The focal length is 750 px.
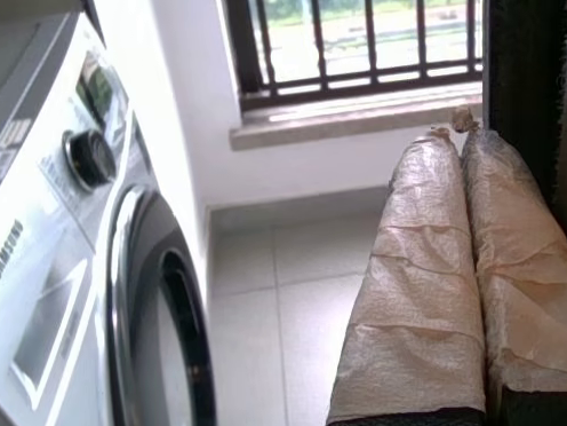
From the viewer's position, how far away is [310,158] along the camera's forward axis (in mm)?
1875

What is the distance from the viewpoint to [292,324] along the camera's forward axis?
5.410 ft

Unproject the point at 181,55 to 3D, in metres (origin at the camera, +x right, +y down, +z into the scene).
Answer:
(-0.223, -0.355, 1.711)

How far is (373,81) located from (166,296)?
1.04 meters

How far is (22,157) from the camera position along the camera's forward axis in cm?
65.4

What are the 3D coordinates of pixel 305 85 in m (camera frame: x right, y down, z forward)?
(0.063, -0.325, 1.896)

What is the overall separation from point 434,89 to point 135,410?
1367 mm

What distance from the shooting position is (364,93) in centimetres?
189.4

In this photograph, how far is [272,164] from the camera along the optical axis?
188.3 centimetres

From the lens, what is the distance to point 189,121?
1798 millimetres

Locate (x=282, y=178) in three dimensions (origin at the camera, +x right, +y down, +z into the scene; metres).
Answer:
(0.006, -0.089, 1.906)

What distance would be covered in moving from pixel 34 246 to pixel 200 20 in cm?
114.9

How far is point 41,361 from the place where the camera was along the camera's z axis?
1.903ft

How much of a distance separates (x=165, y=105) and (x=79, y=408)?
3.272 ft

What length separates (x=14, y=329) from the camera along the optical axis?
1.842 feet

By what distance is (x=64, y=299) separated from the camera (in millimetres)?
640

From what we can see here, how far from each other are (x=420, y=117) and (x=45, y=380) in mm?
1388

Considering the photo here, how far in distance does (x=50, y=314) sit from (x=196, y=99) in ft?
3.99
